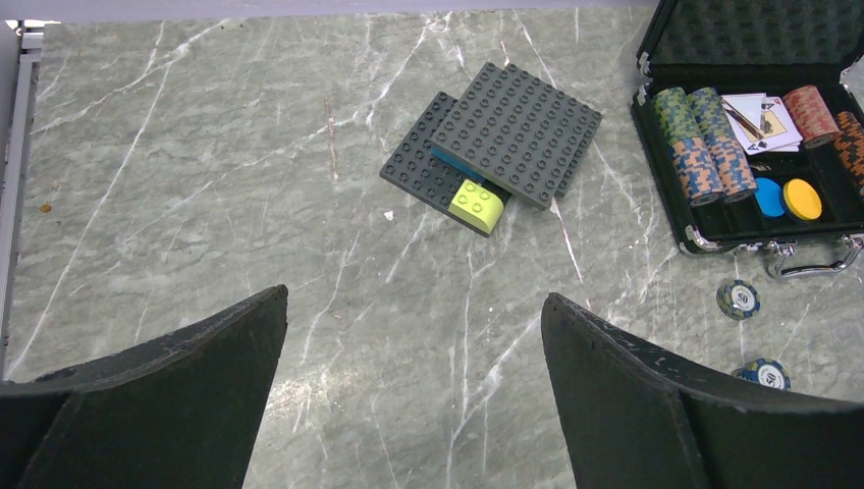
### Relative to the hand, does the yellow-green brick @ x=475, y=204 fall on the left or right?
right

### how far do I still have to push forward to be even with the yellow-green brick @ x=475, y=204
220 millimeters

